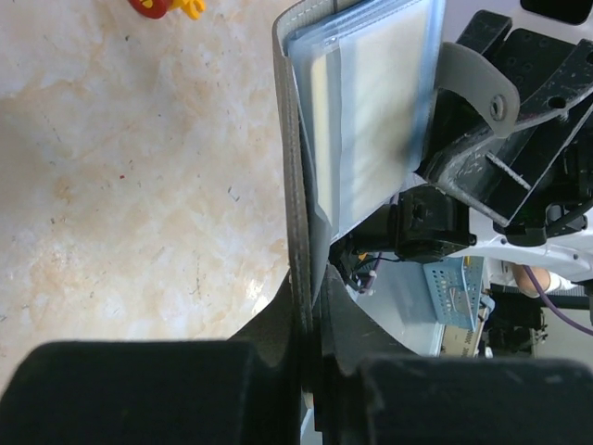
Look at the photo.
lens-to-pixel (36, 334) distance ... 21.6cm
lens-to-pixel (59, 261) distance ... 22.7cm
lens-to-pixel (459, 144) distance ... 16.3cm
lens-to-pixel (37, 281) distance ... 21.7cm
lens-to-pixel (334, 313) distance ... 9.7cm
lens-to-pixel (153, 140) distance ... 28.1cm
